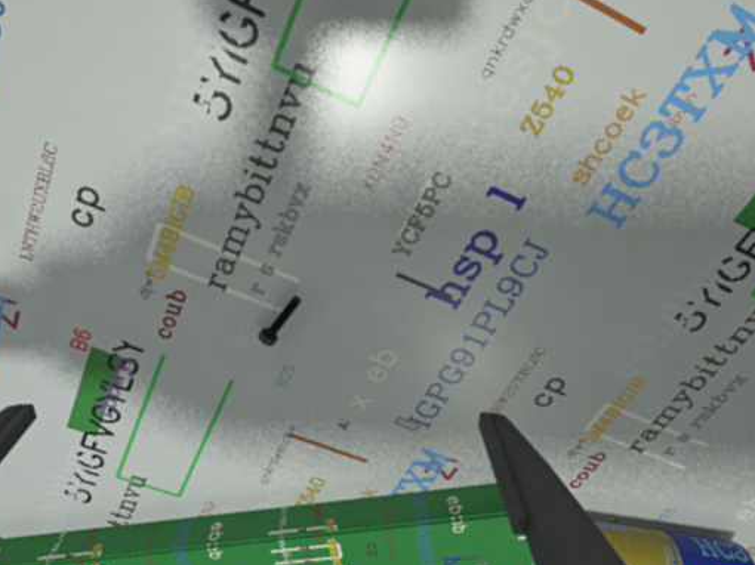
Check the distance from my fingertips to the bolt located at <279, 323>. ~3.7cm
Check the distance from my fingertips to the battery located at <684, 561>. ~16.5cm
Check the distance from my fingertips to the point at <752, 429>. ~16.7cm
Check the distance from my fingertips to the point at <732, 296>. ~14.0cm
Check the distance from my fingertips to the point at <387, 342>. ~5.3cm
